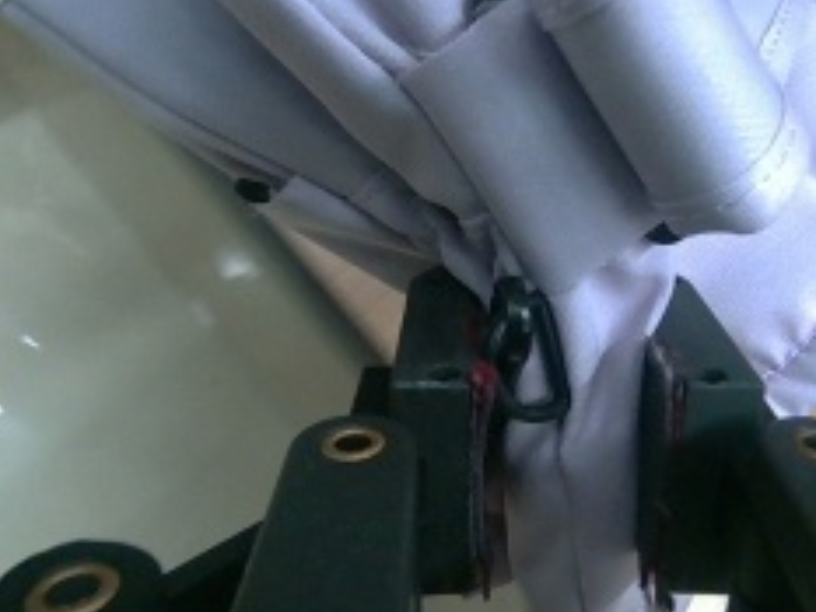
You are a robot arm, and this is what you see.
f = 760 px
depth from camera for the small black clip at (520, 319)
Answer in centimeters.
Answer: 8.5 cm
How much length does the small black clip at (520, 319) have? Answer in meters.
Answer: 0.017 m
